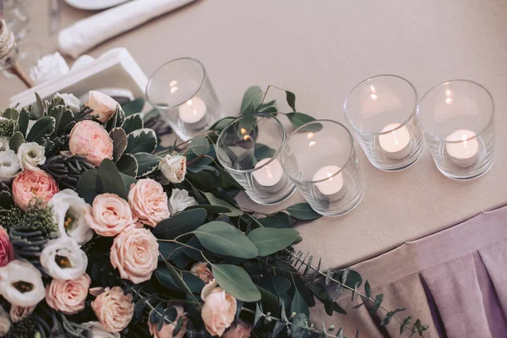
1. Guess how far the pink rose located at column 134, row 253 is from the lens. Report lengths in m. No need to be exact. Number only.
0.63
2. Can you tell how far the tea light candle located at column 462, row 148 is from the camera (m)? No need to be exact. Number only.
0.70
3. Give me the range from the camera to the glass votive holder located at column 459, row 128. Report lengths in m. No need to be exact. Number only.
0.73
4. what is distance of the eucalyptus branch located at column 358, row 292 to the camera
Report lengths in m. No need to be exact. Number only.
0.71
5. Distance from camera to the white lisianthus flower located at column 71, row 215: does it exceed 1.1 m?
No.
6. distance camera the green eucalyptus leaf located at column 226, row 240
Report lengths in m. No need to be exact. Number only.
0.68
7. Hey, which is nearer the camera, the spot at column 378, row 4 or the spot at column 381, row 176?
spot at column 381, row 176
